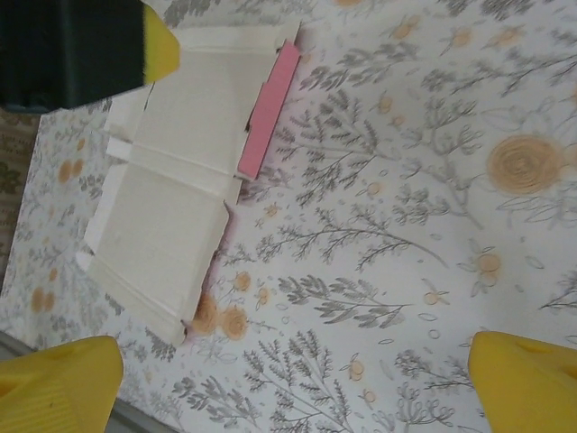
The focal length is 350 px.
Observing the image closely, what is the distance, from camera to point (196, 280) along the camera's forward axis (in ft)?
1.161

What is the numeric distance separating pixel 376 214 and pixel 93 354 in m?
0.217

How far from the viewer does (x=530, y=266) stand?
0.681 feet

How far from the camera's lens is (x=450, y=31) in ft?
0.849

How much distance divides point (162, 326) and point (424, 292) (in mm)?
269

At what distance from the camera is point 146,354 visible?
37.8cm

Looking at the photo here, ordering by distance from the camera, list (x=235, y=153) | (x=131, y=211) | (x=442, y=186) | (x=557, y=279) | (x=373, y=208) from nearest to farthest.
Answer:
(x=557, y=279)
(x=442, y=186)
(x=373, y=208)
(x=235, y=153)
(x=131, y=211)

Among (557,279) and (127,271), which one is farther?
(127,271)

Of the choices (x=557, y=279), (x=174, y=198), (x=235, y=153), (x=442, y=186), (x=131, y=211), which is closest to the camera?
(x=557, y=279)

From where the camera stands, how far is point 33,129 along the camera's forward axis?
0.707 meters

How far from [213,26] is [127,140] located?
187mm

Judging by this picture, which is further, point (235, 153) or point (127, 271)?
point (127, 271)

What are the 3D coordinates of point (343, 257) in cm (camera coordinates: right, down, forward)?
(4.1, 3.2, 27.3)

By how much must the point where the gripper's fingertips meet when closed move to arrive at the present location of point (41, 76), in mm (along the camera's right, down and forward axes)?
(-107, -95, 54)

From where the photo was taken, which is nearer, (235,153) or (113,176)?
(235,153)

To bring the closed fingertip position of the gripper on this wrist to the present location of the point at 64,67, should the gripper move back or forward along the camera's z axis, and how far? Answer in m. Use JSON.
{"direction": "forward", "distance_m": 0.052}

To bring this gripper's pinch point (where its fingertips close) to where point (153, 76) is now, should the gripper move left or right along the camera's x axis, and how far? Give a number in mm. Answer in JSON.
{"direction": "left", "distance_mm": 69}

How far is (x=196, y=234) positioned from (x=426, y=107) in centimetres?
24.7

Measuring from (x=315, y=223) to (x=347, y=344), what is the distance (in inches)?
3.81

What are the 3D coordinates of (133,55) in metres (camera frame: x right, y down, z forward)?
(-0.073, -0.074, 0.161)

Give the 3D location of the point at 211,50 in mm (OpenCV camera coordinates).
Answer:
(-93, -193, 409)

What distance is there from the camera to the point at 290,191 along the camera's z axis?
312 mm

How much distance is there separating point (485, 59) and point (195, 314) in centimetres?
32.6

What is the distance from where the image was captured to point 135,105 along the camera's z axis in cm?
47.6

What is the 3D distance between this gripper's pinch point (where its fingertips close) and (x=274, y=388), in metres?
0.220

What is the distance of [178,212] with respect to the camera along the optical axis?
0.389 metres

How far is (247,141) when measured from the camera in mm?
324
